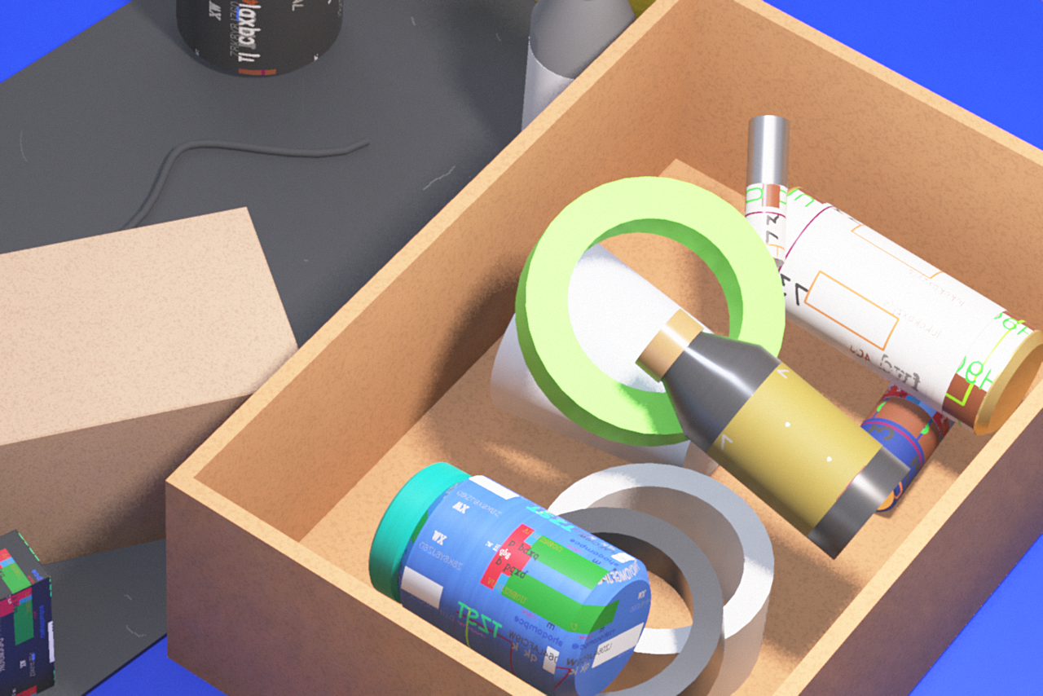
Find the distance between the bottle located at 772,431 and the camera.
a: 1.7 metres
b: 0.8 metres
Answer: a: 1.7 metres
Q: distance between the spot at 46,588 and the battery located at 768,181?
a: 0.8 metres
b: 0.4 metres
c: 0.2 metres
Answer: b: 0.4 metres
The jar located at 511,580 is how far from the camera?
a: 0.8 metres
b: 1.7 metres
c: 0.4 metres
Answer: b: 1.7 metres
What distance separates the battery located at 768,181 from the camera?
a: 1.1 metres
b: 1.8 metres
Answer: b: 1.8 metres
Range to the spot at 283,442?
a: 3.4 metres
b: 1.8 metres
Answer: b: 1.8 metres
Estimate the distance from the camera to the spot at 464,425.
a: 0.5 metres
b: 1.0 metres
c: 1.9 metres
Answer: c: 1.9 metres
